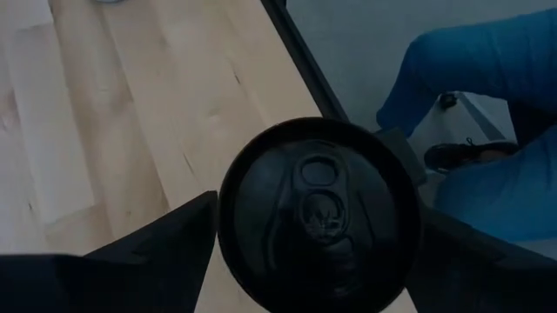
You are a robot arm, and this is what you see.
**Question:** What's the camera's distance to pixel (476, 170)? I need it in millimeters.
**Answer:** 564mm, roughly.

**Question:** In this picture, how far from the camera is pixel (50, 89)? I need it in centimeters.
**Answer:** Estimated at 25.4cm.

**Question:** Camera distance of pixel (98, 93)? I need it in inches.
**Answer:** 10.1in or so.

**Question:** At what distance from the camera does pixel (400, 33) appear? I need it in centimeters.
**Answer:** Its depth is about 117.6cm.

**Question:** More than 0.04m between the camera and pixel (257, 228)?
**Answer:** yes

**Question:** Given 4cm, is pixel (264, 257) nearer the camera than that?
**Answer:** no

